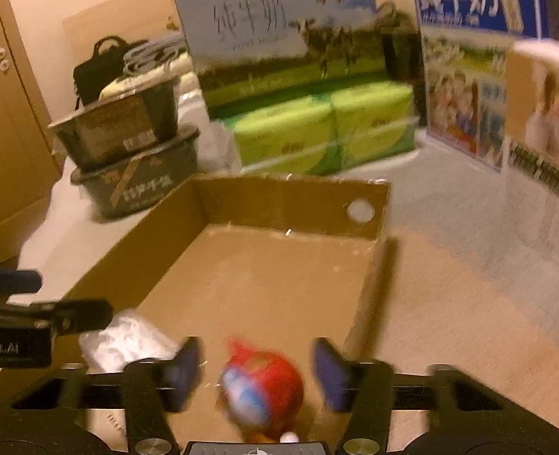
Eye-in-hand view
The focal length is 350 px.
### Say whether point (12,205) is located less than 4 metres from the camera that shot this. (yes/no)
yes

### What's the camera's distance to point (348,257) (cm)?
31.8 centimetres

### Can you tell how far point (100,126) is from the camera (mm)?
418 millimetres

